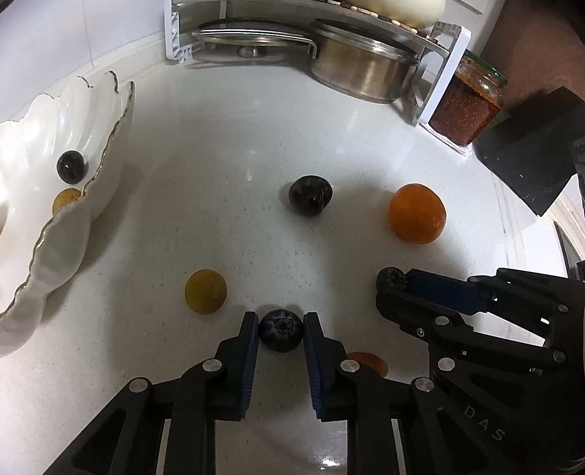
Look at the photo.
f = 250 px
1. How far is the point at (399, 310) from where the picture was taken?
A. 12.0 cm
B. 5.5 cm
A. 12.0 cm
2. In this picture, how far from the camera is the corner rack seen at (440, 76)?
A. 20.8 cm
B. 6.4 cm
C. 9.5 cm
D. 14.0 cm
A. 20.8 cm
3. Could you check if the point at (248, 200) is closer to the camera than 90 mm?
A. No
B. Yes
A. No
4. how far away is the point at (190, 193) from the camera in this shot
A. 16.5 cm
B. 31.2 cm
A. 16.5 cm
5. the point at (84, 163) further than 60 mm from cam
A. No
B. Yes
B. Yes
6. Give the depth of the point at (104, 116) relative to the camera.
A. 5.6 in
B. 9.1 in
A. 5.6 in
